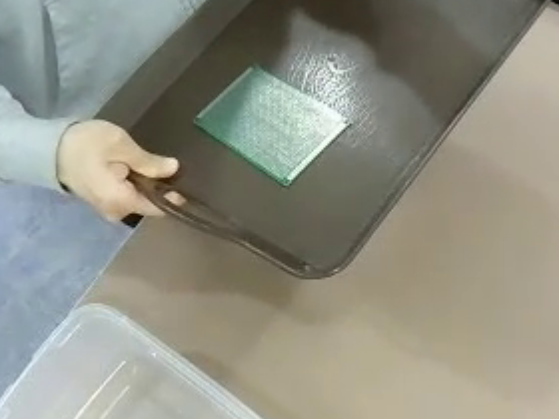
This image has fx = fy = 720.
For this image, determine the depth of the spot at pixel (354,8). approximately 681 millimetres
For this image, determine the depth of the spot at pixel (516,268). approximately 707 millimetres
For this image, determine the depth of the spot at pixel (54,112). approximately 778 millimetres
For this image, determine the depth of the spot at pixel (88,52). approximately 737 millimetres
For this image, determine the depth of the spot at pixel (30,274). approximately 1834 millimetres
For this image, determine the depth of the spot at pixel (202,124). approximately 666 millimetres
